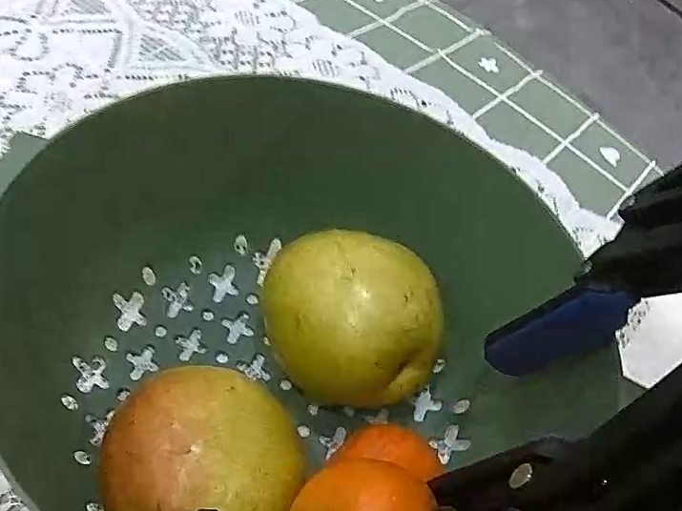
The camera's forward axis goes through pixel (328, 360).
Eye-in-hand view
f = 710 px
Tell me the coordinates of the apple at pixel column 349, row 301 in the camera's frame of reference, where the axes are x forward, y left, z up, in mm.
(231, -8, 18)
